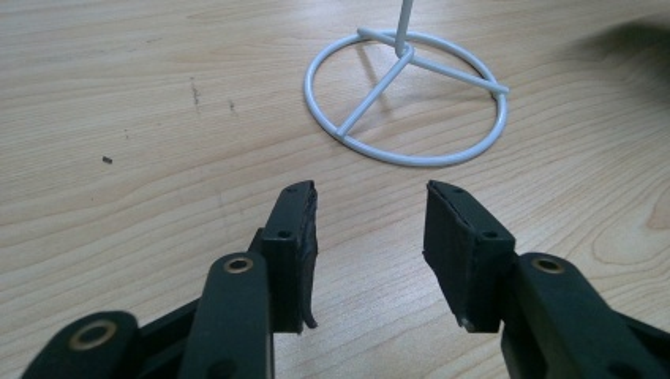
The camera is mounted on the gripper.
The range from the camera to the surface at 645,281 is 164 millimetres.
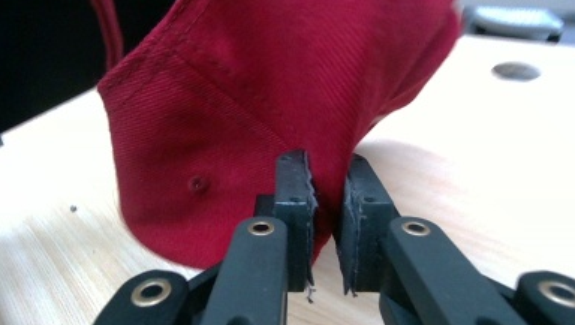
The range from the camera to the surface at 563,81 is 343 millimetres.
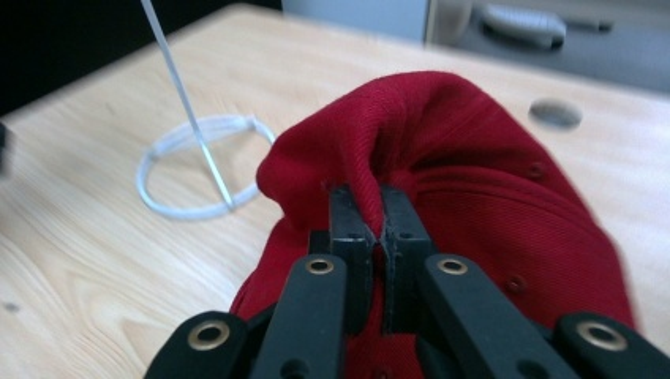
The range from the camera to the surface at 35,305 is 244 millimetres.
